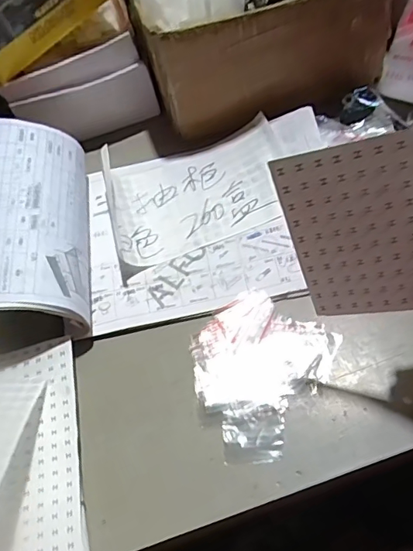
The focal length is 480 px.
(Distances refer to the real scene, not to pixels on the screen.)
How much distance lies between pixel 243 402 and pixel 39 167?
303 mm

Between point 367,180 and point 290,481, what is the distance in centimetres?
23.2

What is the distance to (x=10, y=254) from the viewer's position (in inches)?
17.14

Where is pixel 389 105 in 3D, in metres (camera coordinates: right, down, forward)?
(0.212, -0.190, 0.572)

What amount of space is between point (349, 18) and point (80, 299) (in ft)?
1.331

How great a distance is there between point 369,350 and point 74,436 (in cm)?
26.7

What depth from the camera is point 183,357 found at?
43.6cm

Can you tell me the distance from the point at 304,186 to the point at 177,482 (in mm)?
249

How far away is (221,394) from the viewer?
1.325 ft

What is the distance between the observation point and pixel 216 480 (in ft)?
1.207

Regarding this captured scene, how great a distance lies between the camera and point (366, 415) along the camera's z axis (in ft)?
1.238

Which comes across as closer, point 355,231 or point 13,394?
point 355,231

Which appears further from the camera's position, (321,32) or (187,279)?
(321,32)

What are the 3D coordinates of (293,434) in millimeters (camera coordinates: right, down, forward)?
(72, 133, 376)

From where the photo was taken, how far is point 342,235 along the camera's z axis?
12.48 inches

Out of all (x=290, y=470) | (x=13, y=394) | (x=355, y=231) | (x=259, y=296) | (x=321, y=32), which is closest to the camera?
(x=355, y=231)

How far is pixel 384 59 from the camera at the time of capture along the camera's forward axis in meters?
0.598

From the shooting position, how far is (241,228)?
0.515m

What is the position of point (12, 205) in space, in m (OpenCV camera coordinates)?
(-0.175, -0.059, 0.469)

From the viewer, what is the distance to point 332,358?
1.344 feet

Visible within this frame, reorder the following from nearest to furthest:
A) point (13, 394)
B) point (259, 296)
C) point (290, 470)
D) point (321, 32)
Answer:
point (290, 470) < point (13, 394) < point (259, 296) < point (321, 32)

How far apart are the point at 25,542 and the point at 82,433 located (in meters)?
0.093

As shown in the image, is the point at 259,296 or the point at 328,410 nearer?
the point at 328,410
